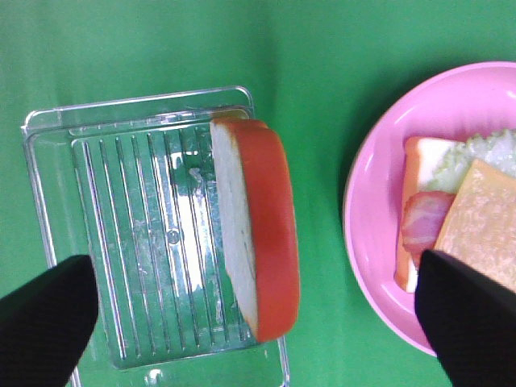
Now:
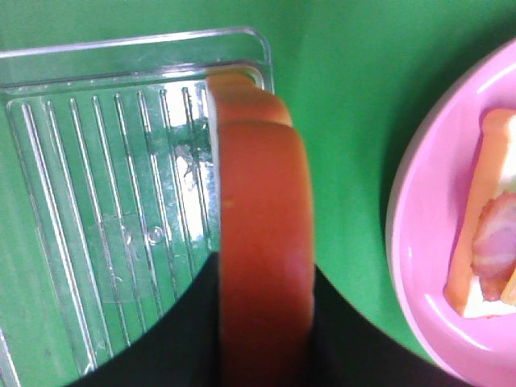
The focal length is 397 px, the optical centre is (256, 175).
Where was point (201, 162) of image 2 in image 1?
[207, 180]
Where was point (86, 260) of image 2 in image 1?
[121, 258]
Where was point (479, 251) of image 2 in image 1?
[406, 233]
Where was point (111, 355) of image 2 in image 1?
[137, 338]
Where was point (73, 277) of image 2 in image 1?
[110, 272]
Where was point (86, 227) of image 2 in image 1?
[122, 232]
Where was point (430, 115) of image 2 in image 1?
[364, 140]
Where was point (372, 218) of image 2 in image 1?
[335, 220]
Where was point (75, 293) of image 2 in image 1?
[111, 285]
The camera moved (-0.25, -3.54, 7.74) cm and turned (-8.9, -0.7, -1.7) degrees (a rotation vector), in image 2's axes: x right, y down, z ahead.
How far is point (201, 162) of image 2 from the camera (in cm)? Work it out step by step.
In image 1: (207, 180)
Lens distortion: small
Corrected for the turn = (207, 180) rotated by (8.9, 0.7, 1.7) degrees = (212, 117)
Disparity in y = 117 - 162 = -45 px
Pixels from centre = 117 - 175 = -58 px
Depth = (focal length × move down - pixels from centre × move ahead) / disparity = (397 × (-3.54) - (-58) × 7.74) / (-45) = (-1405.38 - (-448.92)) / (-45) = -956.46 / (-45) = 21.3 cm
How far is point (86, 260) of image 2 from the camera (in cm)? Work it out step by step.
In image 1: (121, 258)
Lens distortion: small
Corrected for the turn = (121, 258) rotated by (8.9, 0.7, 1.7) degrees = (127, 191)
Disparity in y = 191 - 260 = -69 px
Pixels from centre = 191 - 175 = 16 px
Depth = (focal length × move down - pixels from centre × move ahead) / disparity = (397 × (-3.54) - 16 × 7.74) / (-69) = (-1405.38 - 123.84) / (-69) = -1529.22 / (-69) = 22.2 cm
